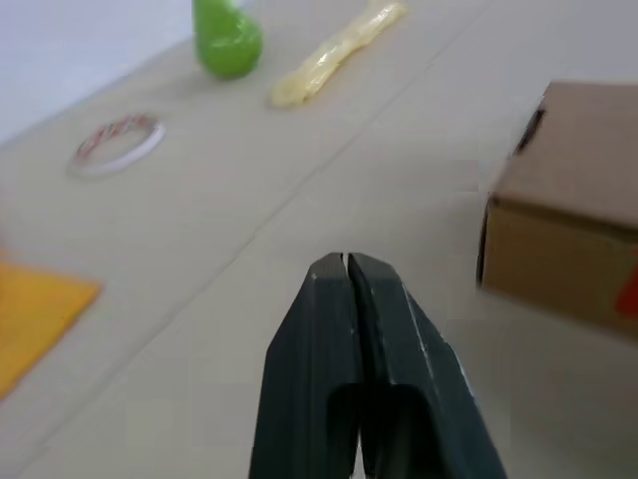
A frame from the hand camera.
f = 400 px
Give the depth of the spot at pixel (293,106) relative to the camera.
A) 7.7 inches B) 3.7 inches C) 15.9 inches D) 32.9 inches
C
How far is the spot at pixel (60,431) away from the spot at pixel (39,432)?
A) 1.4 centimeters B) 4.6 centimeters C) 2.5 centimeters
A
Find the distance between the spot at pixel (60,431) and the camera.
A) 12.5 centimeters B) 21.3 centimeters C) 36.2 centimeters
B
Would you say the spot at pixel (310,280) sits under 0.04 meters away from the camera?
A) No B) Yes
A
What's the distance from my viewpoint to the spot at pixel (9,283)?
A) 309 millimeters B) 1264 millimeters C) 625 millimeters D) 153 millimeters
A
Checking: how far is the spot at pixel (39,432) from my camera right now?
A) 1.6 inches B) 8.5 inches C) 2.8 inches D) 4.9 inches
B
